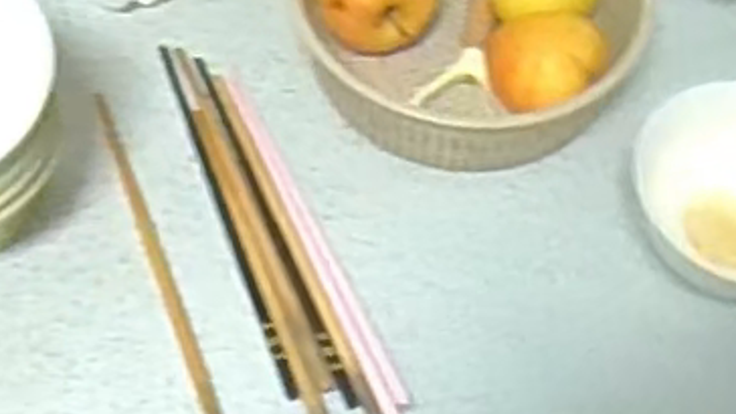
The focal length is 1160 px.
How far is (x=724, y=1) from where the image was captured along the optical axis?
74.6 centimetres

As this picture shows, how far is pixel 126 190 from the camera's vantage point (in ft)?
2.177

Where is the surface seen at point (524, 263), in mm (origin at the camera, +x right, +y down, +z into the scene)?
(87, 31, 646)

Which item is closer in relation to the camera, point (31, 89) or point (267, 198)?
point (31, 89)

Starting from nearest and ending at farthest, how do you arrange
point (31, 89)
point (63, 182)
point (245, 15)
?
point (31, 89) → point (63, 182) → point (245, 15)

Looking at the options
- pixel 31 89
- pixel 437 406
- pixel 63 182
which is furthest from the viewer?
pixel 63 182

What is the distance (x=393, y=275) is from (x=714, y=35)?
0.272 metres

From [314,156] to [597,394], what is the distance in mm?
209

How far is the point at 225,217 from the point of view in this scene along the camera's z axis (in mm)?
656

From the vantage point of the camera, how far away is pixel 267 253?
2.102 feet

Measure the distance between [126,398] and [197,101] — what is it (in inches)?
7.20

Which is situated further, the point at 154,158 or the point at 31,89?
the point at 154,158

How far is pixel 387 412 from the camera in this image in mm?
601

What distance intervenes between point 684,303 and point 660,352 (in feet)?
0.103

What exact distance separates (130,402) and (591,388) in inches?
9.28

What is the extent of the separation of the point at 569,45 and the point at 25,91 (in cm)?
28.8

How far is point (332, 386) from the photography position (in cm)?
60.5

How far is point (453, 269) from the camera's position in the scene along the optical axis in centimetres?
64.5

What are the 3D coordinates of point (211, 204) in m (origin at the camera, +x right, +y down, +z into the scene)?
(-0.087, -0.002, 0.661)

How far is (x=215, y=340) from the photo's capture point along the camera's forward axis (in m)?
0.620

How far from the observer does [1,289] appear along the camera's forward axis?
63.5 centimetres

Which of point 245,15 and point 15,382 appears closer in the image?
point 15,382

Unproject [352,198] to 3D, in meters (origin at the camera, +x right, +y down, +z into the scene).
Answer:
(-0.008, -0.005, 0.667)
